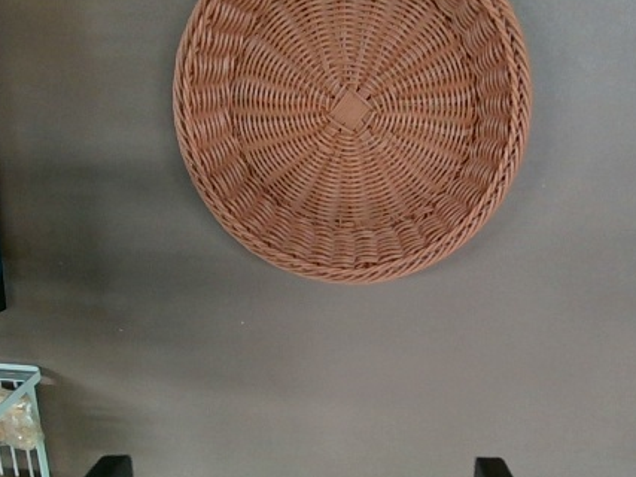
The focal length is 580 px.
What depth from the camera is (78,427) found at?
2.220 feet

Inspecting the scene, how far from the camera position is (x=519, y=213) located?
1.757 feet

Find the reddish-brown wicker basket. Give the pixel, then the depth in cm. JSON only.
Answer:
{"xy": [350, 94], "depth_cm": 52.0}

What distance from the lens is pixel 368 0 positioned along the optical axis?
49.6 centimetres

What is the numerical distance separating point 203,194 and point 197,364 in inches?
8.32

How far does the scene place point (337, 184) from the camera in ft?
1.781

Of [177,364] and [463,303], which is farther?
[177,364]

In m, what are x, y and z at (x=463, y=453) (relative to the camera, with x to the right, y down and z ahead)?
(0.162, 0.239, 0.617)

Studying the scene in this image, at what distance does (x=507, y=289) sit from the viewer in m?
0.558

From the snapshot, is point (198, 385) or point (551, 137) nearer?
point (551, 137)

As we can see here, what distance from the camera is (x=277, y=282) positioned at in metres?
0.590

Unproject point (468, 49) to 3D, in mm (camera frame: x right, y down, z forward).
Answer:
(126, -157, 487)

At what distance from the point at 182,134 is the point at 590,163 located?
362mm

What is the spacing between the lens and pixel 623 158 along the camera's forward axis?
1.668 ft

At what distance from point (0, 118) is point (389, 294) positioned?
0.414 metres

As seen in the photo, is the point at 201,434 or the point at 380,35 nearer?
the point at 380,35

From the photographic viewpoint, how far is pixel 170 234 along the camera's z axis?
59.1 cm

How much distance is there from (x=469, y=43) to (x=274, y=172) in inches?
8.00
